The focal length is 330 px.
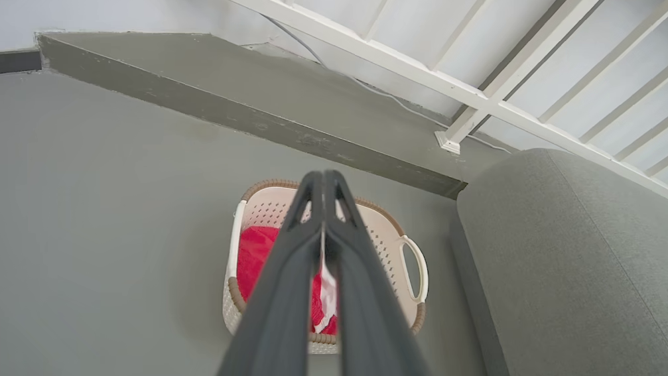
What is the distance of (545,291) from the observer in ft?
1.689

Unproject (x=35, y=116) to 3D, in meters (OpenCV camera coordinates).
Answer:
(-0.526, -0.124, 0.515)

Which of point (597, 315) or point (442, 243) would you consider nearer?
point (597, 315)

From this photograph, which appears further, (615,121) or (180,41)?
(615,121)

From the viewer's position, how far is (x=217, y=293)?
495 millimetres

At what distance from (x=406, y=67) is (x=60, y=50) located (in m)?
0.733

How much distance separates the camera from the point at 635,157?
1.120 m

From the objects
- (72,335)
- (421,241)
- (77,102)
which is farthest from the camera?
(421,241)

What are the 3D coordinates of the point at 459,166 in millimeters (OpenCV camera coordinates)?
(358, -64, 948)

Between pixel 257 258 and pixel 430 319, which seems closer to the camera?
pixel 257 258

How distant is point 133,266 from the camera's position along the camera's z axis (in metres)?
0.460

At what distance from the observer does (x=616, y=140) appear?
3.532 ft

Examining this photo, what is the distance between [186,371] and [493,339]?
493 mm

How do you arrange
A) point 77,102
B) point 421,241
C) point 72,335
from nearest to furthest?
point 72,335 < point 77,102 < point 421,241

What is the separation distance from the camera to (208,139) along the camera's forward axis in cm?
66.8

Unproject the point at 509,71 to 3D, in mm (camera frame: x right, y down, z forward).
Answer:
(446, -297, 824)

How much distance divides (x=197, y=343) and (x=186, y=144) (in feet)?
1.226

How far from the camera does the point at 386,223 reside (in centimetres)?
57.5

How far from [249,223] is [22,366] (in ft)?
1.072

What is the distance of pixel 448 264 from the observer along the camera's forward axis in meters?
0.767

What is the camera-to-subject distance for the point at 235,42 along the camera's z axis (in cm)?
86.6

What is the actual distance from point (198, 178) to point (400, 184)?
522 mm

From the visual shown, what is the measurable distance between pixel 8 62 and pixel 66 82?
9.6 cm
